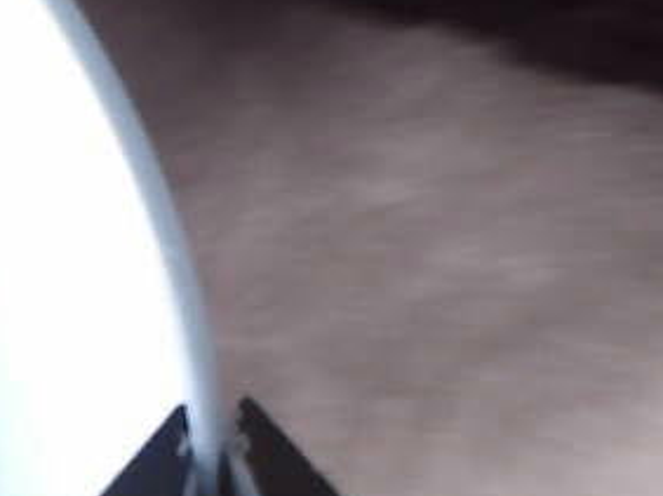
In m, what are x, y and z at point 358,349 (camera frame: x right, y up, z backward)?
(0.006, -0.025, -0.262)

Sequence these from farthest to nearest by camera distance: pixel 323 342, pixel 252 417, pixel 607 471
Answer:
pixel 323 342 > pixel 607 471 > pixel 252 417

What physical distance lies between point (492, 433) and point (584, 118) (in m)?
0.07

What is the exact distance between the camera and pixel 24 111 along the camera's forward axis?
0.456 feet

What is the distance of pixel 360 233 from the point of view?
263 mm

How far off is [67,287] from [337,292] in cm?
12.7

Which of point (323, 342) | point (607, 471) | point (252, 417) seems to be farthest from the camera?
point (323, 342)

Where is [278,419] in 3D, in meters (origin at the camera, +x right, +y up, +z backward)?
(-0.013, -0.043, -0.267)

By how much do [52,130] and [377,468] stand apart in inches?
5.79

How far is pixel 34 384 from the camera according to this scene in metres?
0.15

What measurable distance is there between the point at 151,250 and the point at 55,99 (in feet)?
0.08

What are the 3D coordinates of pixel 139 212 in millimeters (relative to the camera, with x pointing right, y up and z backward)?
(-24, 5, -134)

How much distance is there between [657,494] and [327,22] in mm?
134

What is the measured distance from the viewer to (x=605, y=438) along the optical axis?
0.797 feet

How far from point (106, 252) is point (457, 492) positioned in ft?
0.46

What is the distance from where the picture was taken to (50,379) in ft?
0.48

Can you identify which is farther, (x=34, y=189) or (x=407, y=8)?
(x=407, y=8)

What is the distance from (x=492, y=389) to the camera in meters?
0.25

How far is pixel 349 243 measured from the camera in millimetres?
264

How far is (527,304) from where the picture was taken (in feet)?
0.82

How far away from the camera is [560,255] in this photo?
9.76 inches

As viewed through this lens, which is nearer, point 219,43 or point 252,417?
point 252,417

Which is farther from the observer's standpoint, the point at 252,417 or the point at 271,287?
the point at 271,287
